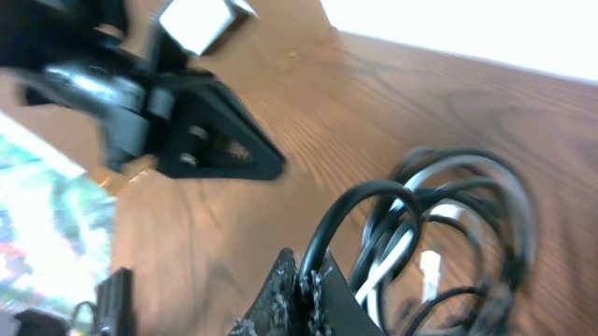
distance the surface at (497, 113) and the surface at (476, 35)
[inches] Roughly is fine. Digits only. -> 6
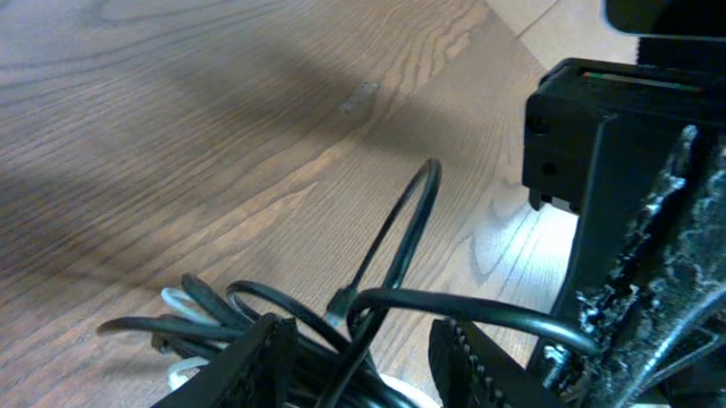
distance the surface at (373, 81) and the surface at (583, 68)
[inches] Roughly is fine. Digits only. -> 16
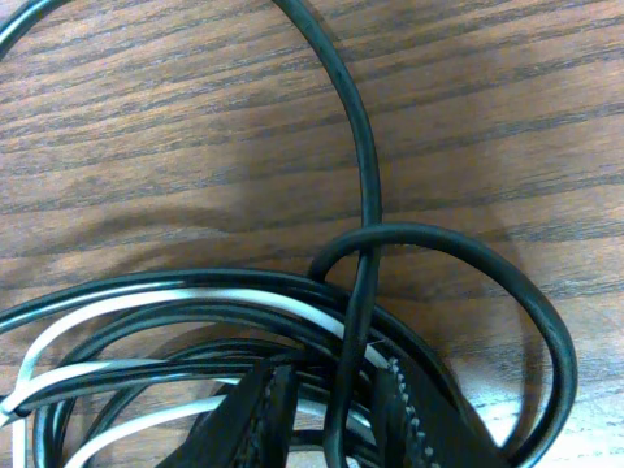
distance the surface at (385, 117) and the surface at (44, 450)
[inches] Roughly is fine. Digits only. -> 5
